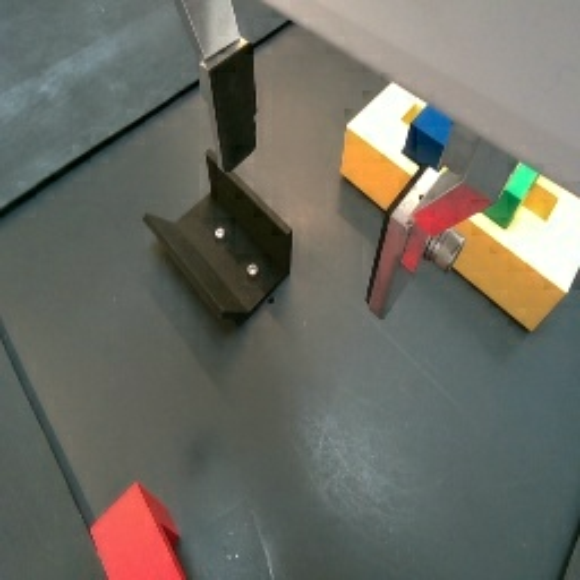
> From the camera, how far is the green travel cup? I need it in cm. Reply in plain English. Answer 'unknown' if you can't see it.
unknown
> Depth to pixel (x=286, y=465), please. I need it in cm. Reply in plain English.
In this image, the depth of pixel (x=286, y=465) is roughly 28.3 centimeters.
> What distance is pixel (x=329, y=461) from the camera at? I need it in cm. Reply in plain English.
Pixel (x=329, y=461) lies at roughly 28.4 centimeters from the camera.
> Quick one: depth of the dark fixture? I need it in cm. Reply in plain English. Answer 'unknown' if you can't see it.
The camera's distance to the dark fixture comes out to 36.8 centimeters.
